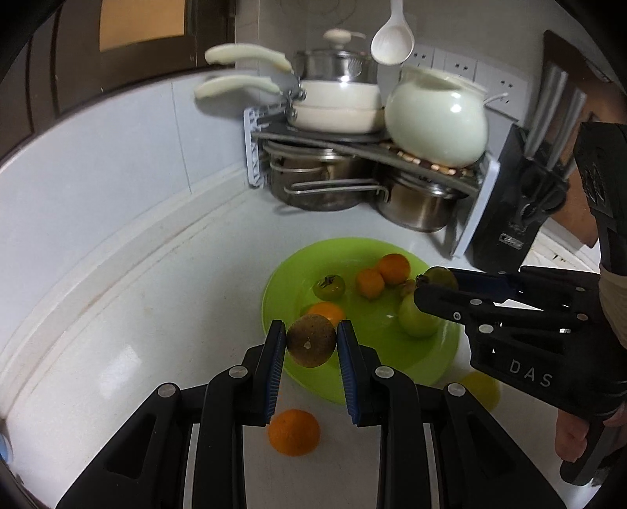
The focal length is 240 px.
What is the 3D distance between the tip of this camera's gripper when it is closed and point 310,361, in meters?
0.021

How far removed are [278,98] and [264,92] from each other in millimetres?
43

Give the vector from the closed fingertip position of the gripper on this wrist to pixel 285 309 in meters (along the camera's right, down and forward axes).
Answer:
(-0.026, 0.010, 0.116)

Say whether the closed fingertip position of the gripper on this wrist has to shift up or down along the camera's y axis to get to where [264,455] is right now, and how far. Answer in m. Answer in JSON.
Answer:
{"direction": "down", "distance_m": 0.124}

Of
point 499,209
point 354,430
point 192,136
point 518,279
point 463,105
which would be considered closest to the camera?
point 518,279

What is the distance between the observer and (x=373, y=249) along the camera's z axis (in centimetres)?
31.5

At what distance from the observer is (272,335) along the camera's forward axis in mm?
103

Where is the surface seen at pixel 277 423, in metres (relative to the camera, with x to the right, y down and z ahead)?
(-0.025, 0.118, 0.152)

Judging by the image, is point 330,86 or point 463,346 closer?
point 463,346

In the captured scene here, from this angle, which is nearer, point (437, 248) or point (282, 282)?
point (282, 282)

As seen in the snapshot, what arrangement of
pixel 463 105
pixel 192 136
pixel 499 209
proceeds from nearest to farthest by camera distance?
1. pixel 463 105
2. pixel 499 209
3. pixel 192 136

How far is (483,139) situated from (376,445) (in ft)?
1.188

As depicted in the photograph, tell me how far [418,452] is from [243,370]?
6.2cm

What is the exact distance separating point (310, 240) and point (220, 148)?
23.4cm

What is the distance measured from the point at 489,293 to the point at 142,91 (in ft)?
1.416

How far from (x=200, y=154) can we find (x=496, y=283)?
1.391ft

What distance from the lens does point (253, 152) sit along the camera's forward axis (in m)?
0.400

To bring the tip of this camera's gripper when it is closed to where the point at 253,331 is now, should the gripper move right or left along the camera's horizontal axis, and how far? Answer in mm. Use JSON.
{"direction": "left", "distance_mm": 60}

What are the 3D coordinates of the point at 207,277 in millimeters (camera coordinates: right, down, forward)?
(-135, 15, 294)

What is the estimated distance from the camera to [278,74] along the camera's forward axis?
32.9 cm

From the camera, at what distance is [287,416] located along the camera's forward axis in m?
0.155

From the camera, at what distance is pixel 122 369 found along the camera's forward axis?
19.0cm

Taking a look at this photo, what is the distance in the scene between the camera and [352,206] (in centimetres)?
42.0

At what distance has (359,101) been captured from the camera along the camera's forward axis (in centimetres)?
29.1

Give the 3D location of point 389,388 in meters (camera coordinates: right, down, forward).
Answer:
(0.025, 0.040, 0.068)

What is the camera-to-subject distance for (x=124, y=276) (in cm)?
28.5
